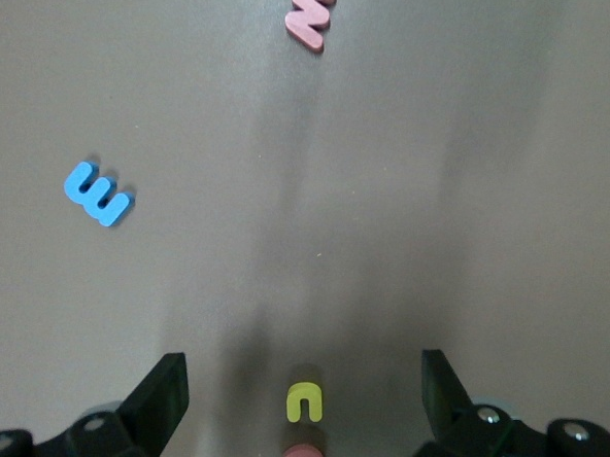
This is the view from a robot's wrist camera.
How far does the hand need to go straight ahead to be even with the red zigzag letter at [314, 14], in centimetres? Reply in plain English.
7.7 centimetres in the pointing direction.

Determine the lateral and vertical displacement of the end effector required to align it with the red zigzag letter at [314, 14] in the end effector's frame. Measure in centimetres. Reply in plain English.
Go 0.2 centimetres to the right and 16.2 centimetres up.

